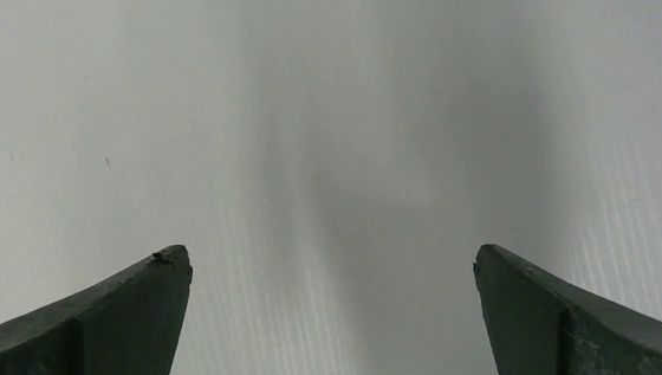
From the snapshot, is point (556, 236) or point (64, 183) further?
point (64, 183)

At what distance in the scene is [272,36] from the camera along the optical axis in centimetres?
27.1

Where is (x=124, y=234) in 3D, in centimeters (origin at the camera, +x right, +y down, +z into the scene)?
(-11.6, 2.6, 28.8)

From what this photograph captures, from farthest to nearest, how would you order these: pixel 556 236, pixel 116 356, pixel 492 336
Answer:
pixel 556 236 → pixel 492 336 → pixel 116 356

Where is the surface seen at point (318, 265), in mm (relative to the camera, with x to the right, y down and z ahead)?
(-7, 40, 263)

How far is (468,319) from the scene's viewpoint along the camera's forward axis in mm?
246

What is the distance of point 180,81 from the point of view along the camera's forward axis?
0.28 metres

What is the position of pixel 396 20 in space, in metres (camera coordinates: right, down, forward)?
(0.032, -0.083, 0.257)

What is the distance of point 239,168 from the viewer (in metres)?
0.27

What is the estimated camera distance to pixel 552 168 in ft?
0.78

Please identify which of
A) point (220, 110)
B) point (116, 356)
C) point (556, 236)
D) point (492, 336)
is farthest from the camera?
point (220, 110)

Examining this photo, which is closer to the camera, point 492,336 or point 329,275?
point 492,336

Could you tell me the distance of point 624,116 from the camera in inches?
9.13

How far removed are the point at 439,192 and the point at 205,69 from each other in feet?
0.46

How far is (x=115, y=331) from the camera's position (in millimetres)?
101

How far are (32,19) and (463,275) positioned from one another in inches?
11.21

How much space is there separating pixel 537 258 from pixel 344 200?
96 mm

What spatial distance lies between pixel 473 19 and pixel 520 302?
0.568ft

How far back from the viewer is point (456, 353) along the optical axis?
24.7 cm

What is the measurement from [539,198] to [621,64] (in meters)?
0.07

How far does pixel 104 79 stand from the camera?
292mm

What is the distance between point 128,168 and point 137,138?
17 millimetres

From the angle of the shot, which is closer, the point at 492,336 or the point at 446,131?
the point at 492,336
